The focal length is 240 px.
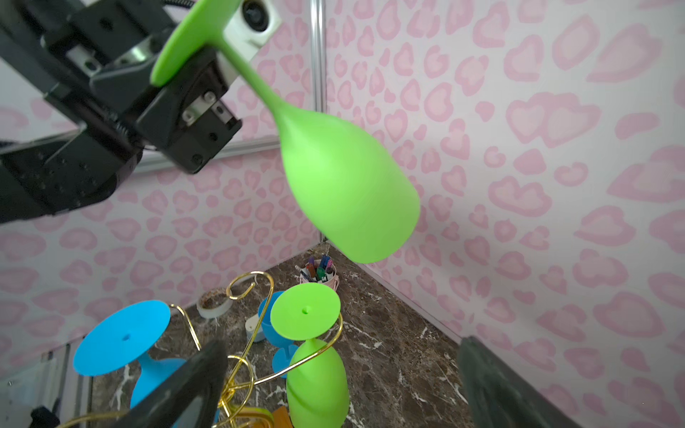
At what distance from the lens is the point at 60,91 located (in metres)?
0.19

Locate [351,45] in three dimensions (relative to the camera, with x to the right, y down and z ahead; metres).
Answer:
(0.032, -0.430, 0.650)

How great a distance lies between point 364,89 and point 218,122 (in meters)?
0.56

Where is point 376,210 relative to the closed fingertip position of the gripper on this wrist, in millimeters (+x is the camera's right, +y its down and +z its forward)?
(24, -53, 64)

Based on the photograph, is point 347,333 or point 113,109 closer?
point 113,109

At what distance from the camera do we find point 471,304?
58.5 centimetres

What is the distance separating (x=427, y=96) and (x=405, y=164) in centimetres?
15.5

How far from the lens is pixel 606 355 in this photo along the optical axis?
0.41 m

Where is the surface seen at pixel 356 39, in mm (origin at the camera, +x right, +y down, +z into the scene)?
(44, -433, 634)

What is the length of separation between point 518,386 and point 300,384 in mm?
273

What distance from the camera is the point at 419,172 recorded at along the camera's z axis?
1.976ft

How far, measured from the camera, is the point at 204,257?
0.75 meters

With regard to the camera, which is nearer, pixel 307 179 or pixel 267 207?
pixel 307 179

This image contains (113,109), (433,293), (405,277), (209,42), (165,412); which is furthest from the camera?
(405,277)

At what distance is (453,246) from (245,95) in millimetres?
659

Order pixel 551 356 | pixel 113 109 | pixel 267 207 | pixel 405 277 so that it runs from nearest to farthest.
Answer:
pixel 113 109 → pixel 551 356 → pixel 405 277 → pixel 267 207

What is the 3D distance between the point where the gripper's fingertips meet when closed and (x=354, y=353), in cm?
55.1

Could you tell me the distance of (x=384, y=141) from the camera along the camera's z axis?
0.66 m

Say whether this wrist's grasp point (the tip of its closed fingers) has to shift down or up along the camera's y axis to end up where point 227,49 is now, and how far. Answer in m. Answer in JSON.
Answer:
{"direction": "up", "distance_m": 0.132}

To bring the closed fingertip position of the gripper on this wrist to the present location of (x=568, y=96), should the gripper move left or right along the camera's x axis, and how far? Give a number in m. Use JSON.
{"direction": "right", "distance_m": 0.353}

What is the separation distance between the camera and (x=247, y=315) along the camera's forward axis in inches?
26.34

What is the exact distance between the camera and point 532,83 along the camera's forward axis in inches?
15.69

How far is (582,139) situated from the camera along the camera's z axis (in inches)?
14.57

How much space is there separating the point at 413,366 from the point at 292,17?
896 mm

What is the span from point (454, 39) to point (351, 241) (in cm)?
49.6

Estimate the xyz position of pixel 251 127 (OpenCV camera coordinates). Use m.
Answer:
(-0.258, -0.237, 0.698)

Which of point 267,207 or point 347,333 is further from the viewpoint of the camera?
point 267,207
